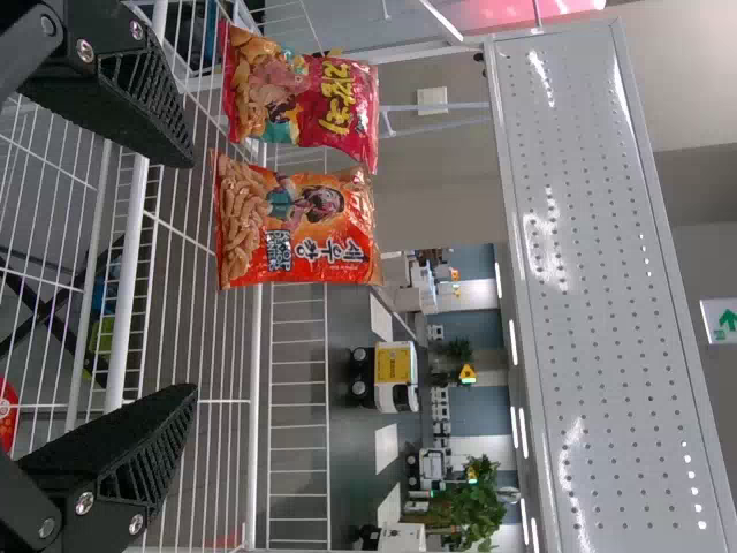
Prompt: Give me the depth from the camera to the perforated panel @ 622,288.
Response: about 2 feet

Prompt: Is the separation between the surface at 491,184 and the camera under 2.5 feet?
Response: no

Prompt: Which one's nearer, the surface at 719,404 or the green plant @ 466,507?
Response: the surface at 719,404

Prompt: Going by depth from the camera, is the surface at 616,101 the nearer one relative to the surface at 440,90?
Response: yes

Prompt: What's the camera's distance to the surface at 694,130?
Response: about 5 feet

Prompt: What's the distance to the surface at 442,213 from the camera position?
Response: about 7 feet

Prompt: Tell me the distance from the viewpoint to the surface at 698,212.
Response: about 7 feet

